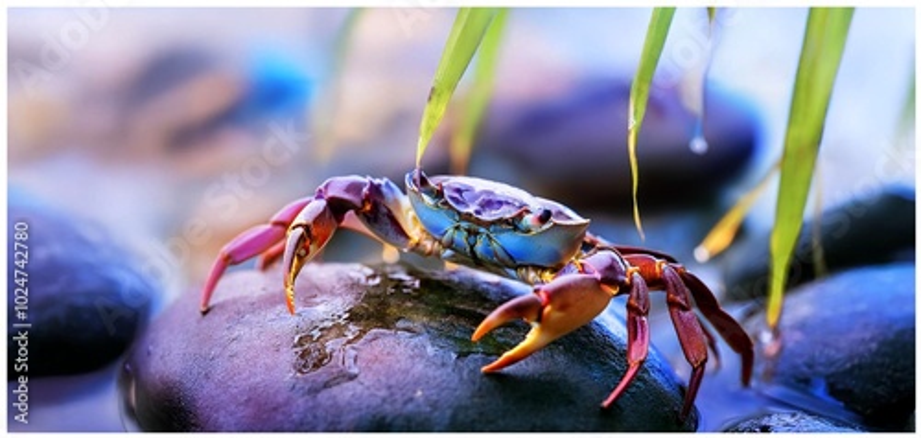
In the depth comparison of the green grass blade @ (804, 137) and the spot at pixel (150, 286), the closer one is the green grass blade @ (804, 137).
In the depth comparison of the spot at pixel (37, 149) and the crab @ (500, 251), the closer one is the crab @ (500, 251).
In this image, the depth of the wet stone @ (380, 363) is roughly 37 cm.
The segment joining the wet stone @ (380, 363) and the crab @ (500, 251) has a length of 5 cm.
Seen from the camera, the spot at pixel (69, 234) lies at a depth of 48 cm.
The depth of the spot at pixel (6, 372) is 43 cm.
